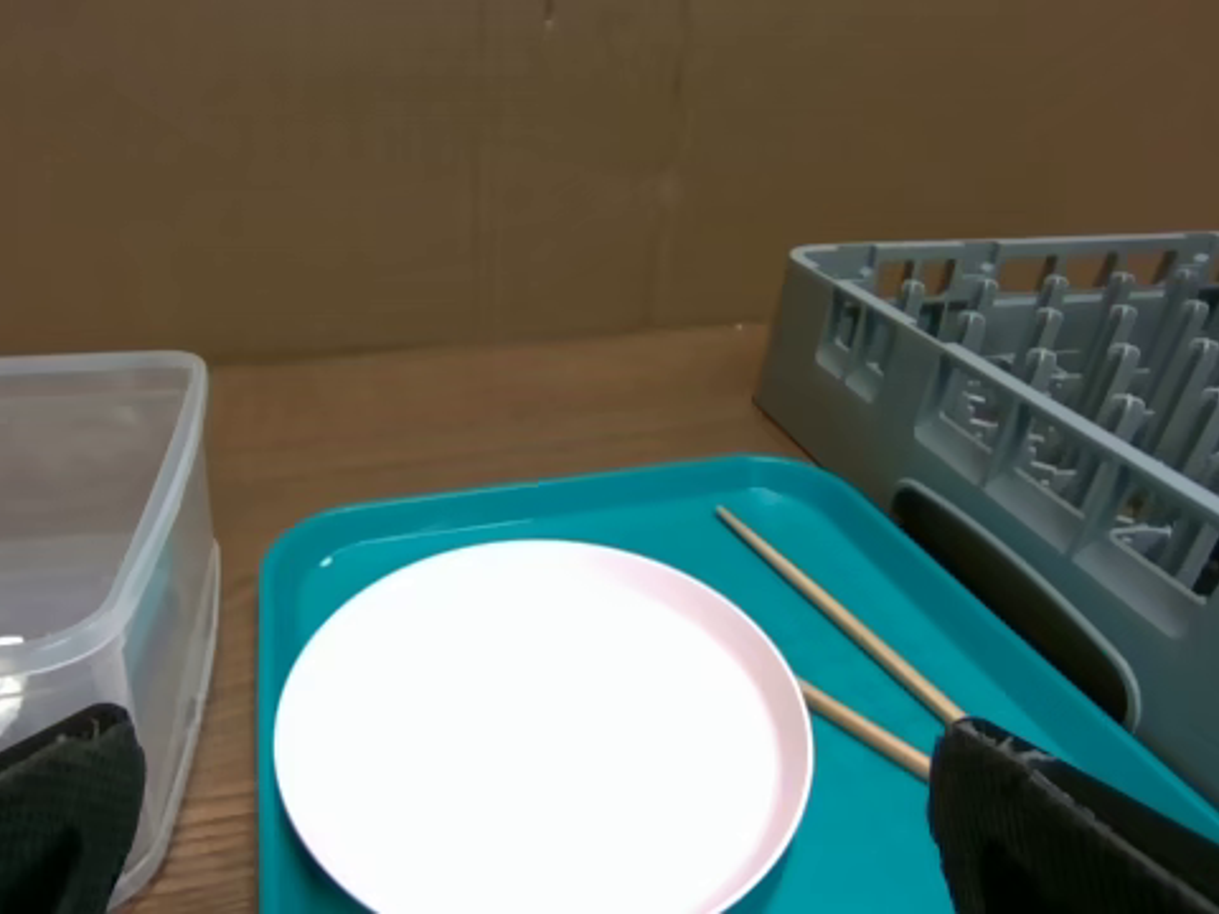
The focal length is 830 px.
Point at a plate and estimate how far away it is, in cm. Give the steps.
Position in the image: (547, 750)
Opposite edges: (275, 729), (808, 724)
Apparent span = sqrt((808 - 275)^2 + (729 - 724)^2) = 533 px
True span ≈ 18.6 cm
Depth = focal length * true span / apparent span = 830 * 18.6 / 533 = 29.0 cm
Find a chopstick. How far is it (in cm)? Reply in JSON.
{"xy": [885, 656], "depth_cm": 34.4}
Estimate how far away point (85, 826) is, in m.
0.083
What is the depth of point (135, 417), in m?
0.345
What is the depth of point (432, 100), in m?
0.541
